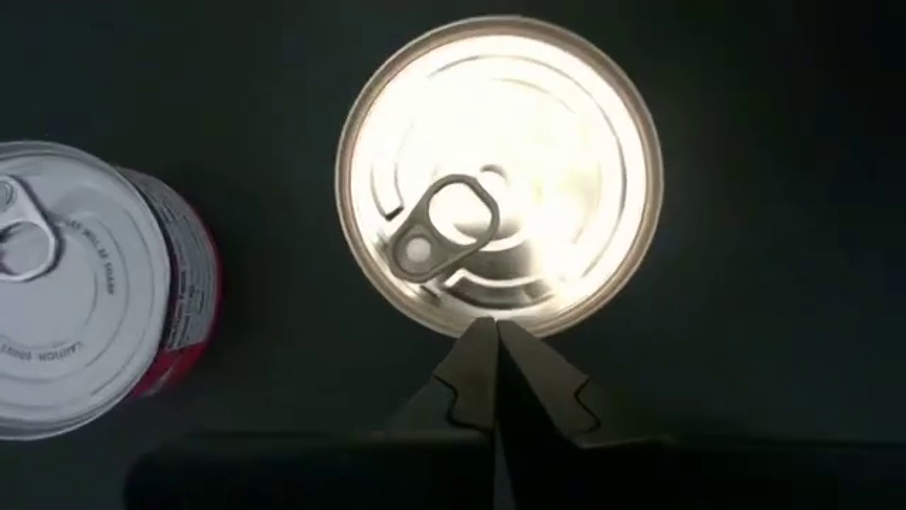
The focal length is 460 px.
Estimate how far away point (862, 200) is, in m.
0.163
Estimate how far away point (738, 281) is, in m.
0.162
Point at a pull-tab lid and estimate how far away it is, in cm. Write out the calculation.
Position in the image: (82, 310)
Endpoints: (84, 155), (84, 420)
Apparent size = 420 - 155 = 265 px
True size ≈ 7.5 cm
Distance = focal length · true size / apparent size = 460 · 7.5 / 265 = 13.0 cm
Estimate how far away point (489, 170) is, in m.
0.143
